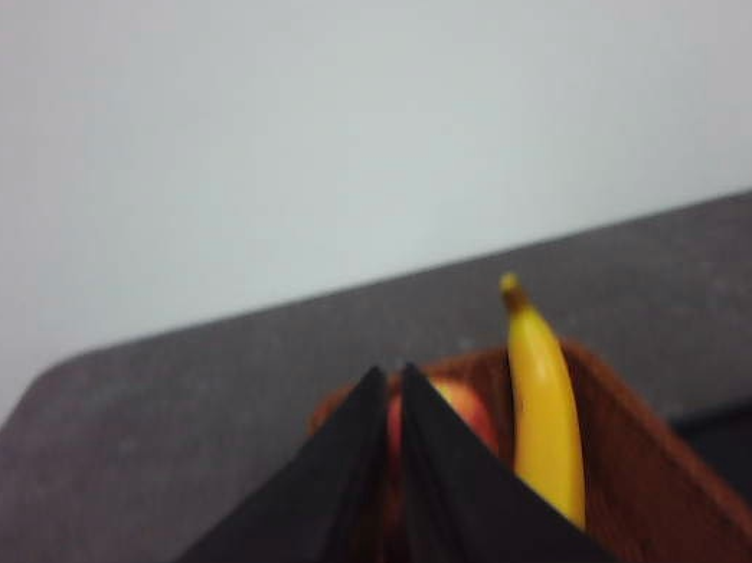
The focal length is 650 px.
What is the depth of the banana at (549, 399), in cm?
39.7
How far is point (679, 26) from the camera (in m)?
0.756
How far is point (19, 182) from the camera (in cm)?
66.4
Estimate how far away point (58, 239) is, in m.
0.685
